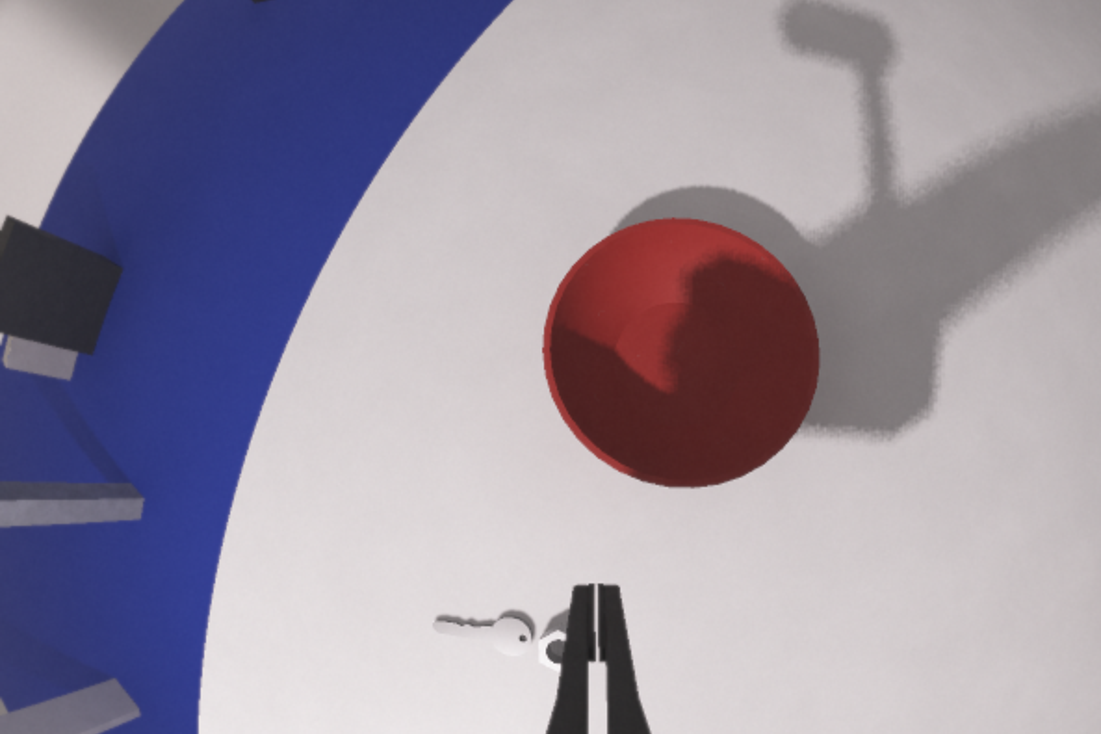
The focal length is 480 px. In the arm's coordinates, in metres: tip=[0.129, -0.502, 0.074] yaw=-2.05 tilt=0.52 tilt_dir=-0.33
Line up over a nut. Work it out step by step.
Nut: pixel (546, 649)
Spot straight below the gripper: (606, 559)
Error right in the image ≈ -0.028 m
Error up in the image ≈ -0.043 m
Image right, in the arm's axes = (cos(yaw), sin(yaw)) = (cos(-2.05), sin(-2.05)) = (-0.461, -0.887)
Image up, in the arm's axes = (-sin(yaw), cos(yaw)) = (0.887, -0.461)
Move = error right · image right + error up · image up = -0.028 · (-0.461, -0.887) + (-0.043) · (0.887, -0.461) = (-0.025, 0.045) m
Target = tip + move = (0.129, -0.502) + (-0.025, 0.045) = (0.104, -0.457) m
Distance to move = √((-0.025)² + 0.045²) = 0.051 m
Lined up to begin with (within 0.02 m)? 0.051 ≥ 0.02, so no
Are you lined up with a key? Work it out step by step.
Key: pixel (496, 632)
Spot straight below the gripper: (606, 559)
Error right in the image ≈ -0.054 m
Error up in the image ≈ -0.037 m
Image right, in the arm's axes = (cos(yaw), sin(yaw)) = (cos(-2.05), sin(-2.05)) = (-0.461, -0.887)
Image up, in the arm's axes = (-sin(yaw), cos(yaw)) = (0.887, -0.461)
Move = error right · image right + error up · image up = -0.054 · (-0.461, -0.887) + (-0.037) · (0.887, -0.461) = (-0.008, 0.065) m
Target = tip + move = (0.129, -0.502) + (-0.008, 0.065) = (0.121, -0.437) m
Distance to move = √((-0.008)² + 0.065²) = 0.065 m
Lined up (within 0.02 m)? 0.065 ≥ 0.02, so no
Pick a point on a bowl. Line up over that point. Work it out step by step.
Bowl: pixel (680, 353)
Spot straight below the gripper: (606, 559)
Error right in the image ≈ 0.035 m
Error up in the image ≈ 0.095 m
Image right, in the arm's axes = (cos(yaw), sin(yaw)) = (cos(-2.05), sin(-2.05)) = (-0.461, -0.887)
Image up, in the arm's axes = (-sin(yaw), cos(yaw)) = (0.887, -0.461)
Move = error right · image right + error up · image up = 0.035 · (-0.461, -0.887) + 0.095 · (0.887, -0.461) = (0.068, -0.075) m
Target = tip + move = (0.129, -0.502) + (0.068, -0.075) = (0.197, -0.577) m
Distance to move = √(0.068² + (-0.075)²) = 0.101 m
Lined up to begin with (within 0.02 m)? 0.101 ≥ 0.02, so no
